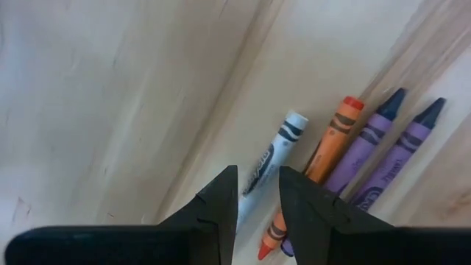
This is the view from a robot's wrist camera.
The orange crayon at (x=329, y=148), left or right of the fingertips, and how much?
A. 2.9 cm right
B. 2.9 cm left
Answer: A
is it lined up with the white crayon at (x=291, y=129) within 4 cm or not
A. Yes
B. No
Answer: A
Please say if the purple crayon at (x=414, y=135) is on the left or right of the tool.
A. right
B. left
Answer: A
